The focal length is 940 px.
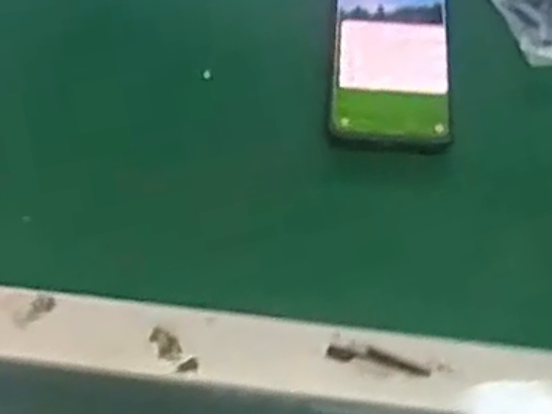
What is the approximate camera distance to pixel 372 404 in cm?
48.5

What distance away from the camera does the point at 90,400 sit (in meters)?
0.497

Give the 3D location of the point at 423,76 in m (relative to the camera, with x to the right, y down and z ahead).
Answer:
(0.090, -0.080, 0.572)

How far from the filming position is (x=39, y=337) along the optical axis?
1.644 ft

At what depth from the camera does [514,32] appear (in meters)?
0.601

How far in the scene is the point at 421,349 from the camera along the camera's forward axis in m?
0.499

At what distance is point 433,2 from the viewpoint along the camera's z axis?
60.4cm

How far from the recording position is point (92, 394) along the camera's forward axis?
49.7 centimetres

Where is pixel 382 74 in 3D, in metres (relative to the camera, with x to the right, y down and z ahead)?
(0.066, -0.081, 0.573)

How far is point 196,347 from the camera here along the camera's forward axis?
0.498 meters

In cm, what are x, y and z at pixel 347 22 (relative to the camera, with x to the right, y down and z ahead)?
(4.6, -11.7, 59.2)

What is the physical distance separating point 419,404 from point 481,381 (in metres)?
0.035

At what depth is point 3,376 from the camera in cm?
50.2
